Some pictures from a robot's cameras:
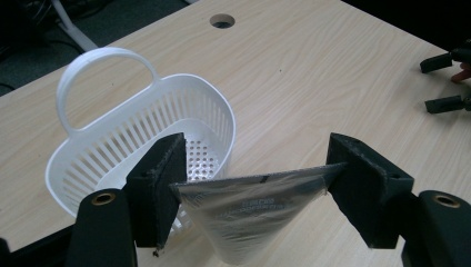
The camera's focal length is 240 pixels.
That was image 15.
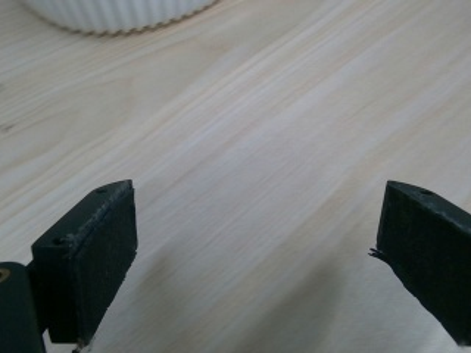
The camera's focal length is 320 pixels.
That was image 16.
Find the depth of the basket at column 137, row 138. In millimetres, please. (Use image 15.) 267mm
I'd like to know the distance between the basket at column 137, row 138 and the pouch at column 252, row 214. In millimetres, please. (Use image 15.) 217mm
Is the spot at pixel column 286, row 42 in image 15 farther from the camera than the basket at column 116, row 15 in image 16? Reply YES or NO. YES
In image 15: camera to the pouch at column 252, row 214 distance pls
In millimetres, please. 83mm
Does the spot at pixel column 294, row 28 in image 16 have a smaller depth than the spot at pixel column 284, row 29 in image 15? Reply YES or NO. YES
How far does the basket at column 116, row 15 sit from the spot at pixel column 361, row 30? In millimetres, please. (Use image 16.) 140mm
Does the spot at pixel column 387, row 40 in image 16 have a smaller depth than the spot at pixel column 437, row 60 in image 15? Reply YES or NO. YES
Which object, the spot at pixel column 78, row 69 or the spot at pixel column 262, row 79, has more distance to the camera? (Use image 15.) The spot at pixel column 262, row 79
